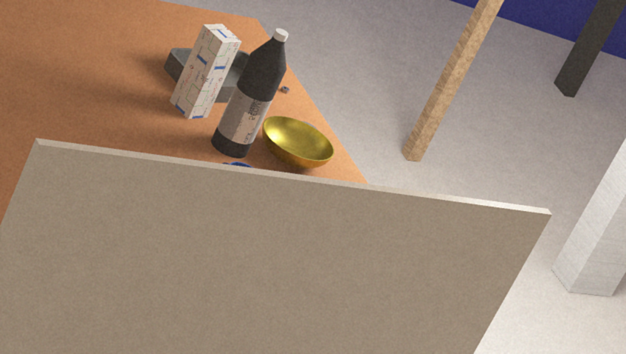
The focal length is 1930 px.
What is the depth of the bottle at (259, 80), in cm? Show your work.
True size ≈ 31.8 cm
Opposite edges: (225, 154), (283, 29)
Apparent size = √((283 − 225)² + (154 − 29)²) = 138 px
Distance from the camera = focal length × true size ÷ apparent size = 1930 × 31.8 ÷ 138 = 444.7 cm
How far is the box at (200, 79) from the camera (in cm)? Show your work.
True size ≈ 22.4 cm
Opposite edges: (185, 115), (225, 26)
Apparent size = √((225 − 185)² + (115 − 26)²) = 98 px
Distance from the camera = focal length × true size ÷ apparent size = 1930 × 22.4 ÷ 98 = 441.1 cm
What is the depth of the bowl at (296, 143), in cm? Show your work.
True size ≈ 17.3 cm
Opposite edges: (262, 128), (331, 159)
Apparent size = √((331 − 262)² + (159 − 128)²) = 76 px
Distance from the camera = focal length × true size ÷ apparent size = 1930 × 17.3 ÷ 76 = 439.3 cm
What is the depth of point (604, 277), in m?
5.97
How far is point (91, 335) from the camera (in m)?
3.65
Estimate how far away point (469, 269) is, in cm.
394.3
